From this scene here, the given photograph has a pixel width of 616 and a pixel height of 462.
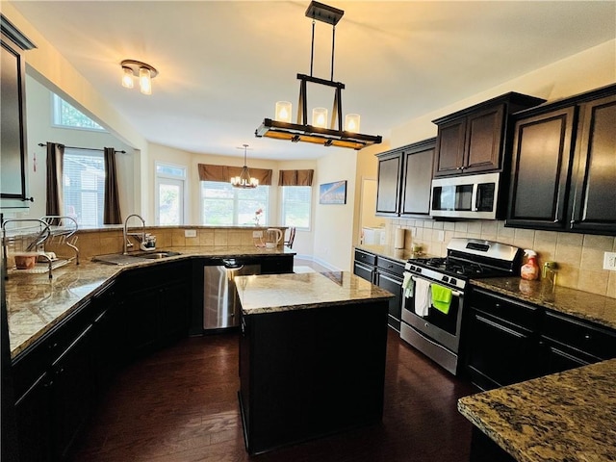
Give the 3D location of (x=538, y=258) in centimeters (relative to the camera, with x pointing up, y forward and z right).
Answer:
(-23, 248, 197)

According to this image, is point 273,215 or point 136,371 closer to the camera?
point 136,371

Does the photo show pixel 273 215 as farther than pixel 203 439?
Yes

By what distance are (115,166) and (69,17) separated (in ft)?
14.0

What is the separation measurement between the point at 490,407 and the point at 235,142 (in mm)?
6199

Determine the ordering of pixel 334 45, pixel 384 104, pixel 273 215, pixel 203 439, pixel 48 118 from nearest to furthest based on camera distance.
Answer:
pixel 203 439
pixel 334 45
pixel 384 104
pixel 48 118
pixel 273 215

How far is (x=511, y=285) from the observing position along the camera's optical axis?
2.25 metres

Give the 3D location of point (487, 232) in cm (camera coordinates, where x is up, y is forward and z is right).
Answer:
(-1, 295, 183)

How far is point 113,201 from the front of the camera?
18.8 feet

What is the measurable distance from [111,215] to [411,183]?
5640 mm

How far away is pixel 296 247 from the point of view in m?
8.23

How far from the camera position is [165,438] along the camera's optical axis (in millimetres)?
1791

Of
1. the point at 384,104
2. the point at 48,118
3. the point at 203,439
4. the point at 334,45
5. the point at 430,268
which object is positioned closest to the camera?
the point at 203,439

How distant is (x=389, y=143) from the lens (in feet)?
16.7

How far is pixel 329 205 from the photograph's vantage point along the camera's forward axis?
6.96 meters

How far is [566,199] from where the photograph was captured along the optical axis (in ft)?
6.65

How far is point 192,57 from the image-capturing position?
257 centimetres

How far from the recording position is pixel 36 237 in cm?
242

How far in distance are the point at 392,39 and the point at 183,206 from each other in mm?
6581

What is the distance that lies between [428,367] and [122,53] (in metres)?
3.99

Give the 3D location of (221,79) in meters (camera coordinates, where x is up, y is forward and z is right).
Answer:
(1.58, 3.02, -0.90)

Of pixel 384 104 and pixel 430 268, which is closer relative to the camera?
pixel 430 268

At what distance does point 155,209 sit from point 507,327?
683 cm
